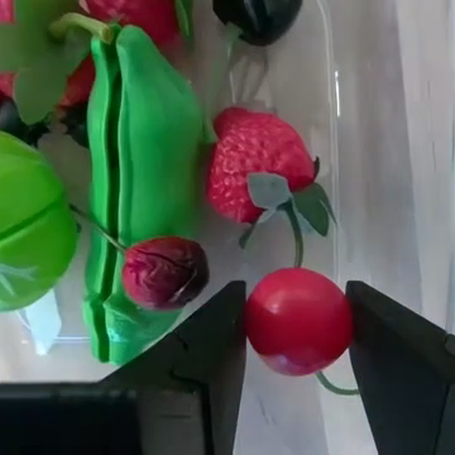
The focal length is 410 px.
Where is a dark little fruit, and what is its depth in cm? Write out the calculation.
Pixel: (163, 272)
Edge pixels: (123, 281), (207, 264)
Apparent span = √((207 − 123)² + (281 − 264)²) = 86 px
Physical span ≈ 2.3 cm
Distance = focal length × physical span / apparent span = 410 × 2.3 / 86 = 11.0 cm
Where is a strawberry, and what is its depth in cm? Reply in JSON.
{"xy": [257, 162], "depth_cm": 10.9}
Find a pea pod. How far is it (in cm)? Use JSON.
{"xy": [139, 164], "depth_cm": 10.4}
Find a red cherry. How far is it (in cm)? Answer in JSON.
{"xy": [297, 320], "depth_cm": 8.9}
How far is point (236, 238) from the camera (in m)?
0.139
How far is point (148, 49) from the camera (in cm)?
9.7
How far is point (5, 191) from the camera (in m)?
0.102
